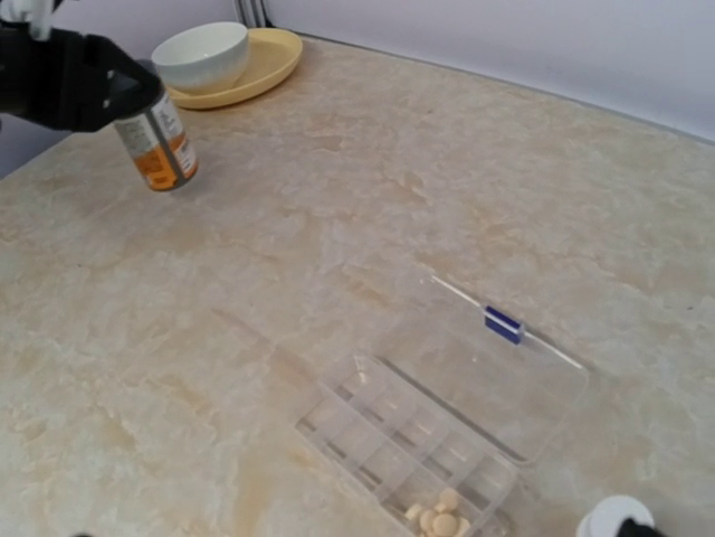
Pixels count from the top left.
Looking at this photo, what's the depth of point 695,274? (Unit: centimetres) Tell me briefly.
Its depth is about 37.8 cm.
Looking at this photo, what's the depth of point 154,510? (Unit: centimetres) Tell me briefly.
Its depth is about 31.2 cm.
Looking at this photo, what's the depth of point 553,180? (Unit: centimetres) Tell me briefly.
Its depth is about 47.4 cm.
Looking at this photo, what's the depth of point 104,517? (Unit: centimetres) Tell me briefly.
Its depth is about 31.2 cm.
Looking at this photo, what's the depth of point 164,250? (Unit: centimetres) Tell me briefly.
Its depth is about 48.2 cm.
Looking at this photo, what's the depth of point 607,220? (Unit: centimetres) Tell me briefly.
Its depth is about 43.0 cm.
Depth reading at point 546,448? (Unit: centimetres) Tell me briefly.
Point 546,448 sits about 30.8 cm away.
